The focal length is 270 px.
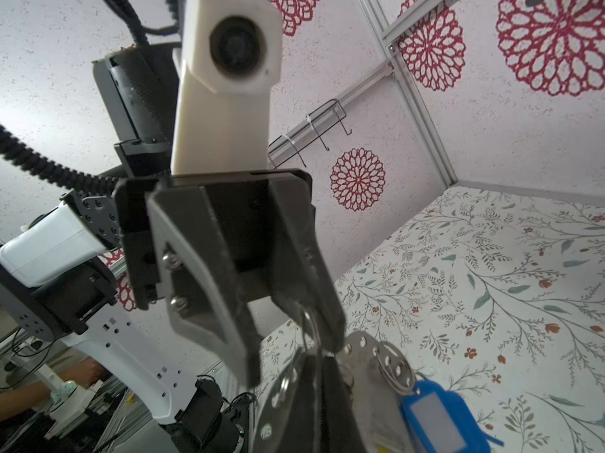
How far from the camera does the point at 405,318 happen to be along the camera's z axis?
499mm

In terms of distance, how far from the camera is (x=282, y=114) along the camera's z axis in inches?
27.67

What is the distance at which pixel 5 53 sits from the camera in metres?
0.592

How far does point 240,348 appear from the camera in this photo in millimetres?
81

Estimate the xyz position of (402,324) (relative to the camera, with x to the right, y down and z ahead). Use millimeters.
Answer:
(186, 169, 496)

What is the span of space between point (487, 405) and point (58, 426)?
148.5 centimetres

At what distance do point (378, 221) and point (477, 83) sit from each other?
408mm

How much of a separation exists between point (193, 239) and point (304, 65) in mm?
702

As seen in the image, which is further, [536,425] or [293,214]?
[536,425]

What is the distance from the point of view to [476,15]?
45.6 cm

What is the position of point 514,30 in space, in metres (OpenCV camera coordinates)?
(0.355, -0.307, 0.417)

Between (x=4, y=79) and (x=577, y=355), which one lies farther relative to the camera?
(x=4, y=79)

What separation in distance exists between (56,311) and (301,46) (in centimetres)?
68.0

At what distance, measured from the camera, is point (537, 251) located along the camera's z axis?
0.428 meters

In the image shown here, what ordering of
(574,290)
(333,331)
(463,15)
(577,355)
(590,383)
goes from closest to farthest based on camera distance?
(333,331), (590,383), (577,355), (574,290), (463,15)

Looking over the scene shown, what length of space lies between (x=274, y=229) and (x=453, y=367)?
1.257 ft

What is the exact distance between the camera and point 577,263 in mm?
372

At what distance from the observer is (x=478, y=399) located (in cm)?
33.1

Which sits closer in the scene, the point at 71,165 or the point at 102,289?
the point at 102,289

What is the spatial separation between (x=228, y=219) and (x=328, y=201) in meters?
0.645

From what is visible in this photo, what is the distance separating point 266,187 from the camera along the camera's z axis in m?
0.141

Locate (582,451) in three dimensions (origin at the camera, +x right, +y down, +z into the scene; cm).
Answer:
(26.6, 20.0, 24.5)

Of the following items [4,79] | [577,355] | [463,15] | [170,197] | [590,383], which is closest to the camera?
[170,197]
